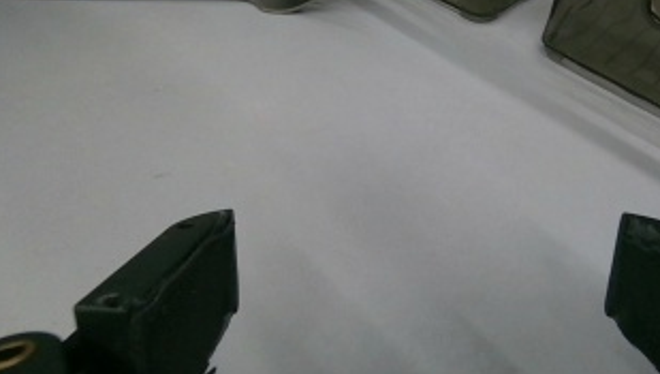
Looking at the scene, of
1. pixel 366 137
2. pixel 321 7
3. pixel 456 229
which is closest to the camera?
pixel 456 229

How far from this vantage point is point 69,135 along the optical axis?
186 mm

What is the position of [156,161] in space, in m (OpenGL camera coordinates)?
(-0.061, 0.009, -0.173)

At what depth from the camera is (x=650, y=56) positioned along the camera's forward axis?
0.518ft

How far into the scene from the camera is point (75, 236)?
0.155m

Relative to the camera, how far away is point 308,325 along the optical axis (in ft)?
0.422

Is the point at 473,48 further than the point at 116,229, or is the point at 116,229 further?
the point at 473,48

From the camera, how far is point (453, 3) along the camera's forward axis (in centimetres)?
21.5

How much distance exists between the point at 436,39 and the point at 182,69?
112 mm

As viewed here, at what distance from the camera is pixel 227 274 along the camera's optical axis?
0.287ft

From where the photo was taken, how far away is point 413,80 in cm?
19.1

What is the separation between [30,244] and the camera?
6.09 inches

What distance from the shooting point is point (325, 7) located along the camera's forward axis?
22.9 cm

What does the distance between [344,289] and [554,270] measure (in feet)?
0.205

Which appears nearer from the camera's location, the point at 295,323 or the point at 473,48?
the point at 295,323

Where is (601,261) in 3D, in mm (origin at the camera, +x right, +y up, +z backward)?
(82, -22, -132)

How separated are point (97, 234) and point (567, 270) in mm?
146

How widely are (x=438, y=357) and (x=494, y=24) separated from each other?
0.520 feet

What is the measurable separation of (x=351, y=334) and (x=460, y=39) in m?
0.143

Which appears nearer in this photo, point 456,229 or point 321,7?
point 456,229

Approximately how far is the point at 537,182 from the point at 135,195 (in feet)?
0.448

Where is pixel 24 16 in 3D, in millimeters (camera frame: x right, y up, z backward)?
(-147, 83, -241)

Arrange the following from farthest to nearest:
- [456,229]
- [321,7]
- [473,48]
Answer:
[321,7], [473,48], [456,229]
